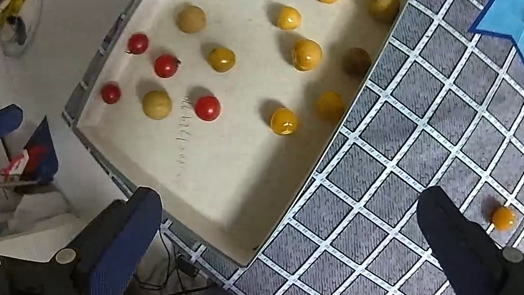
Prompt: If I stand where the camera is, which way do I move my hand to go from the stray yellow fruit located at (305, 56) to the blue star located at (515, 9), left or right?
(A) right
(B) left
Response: A

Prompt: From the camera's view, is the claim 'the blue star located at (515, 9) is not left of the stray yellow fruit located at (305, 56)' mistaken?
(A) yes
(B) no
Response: B

